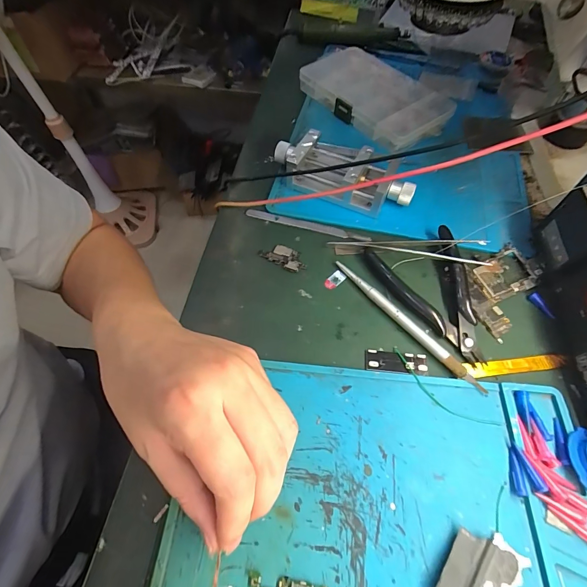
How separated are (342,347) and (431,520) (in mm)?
116

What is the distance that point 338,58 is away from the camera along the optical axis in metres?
0.43

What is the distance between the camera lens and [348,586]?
17.4 cm

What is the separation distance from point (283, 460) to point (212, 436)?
0.04 meters

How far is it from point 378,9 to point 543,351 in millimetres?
524

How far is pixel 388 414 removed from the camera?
0.726 ft

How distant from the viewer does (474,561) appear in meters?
0.17

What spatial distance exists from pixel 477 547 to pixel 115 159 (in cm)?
153.3

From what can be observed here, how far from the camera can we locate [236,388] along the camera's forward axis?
0.560ft

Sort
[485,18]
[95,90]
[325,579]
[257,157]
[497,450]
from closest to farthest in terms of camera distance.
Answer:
[325,579], [497,450], [485,18], [257,157], [95,90]

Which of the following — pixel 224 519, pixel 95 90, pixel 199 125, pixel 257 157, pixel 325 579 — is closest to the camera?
pixel 224 519

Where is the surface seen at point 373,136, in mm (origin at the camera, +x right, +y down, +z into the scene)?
(87, -170, 361)

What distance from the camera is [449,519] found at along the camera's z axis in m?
0.19

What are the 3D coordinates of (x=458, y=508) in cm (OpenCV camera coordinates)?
(9.7, 12.6, 19.3)

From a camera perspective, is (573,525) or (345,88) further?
(345,88)

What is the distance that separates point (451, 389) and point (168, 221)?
1334 mm

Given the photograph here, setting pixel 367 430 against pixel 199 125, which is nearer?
pixel 367 430

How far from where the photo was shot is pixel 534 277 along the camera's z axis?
0.28 metres

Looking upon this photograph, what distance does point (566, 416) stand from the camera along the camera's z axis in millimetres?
217

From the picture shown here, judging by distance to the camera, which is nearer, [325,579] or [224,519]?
[224,519]

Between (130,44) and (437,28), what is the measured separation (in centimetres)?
100.3

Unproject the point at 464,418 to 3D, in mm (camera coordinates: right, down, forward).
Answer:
(114, 83, 220)

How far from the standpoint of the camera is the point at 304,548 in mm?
182
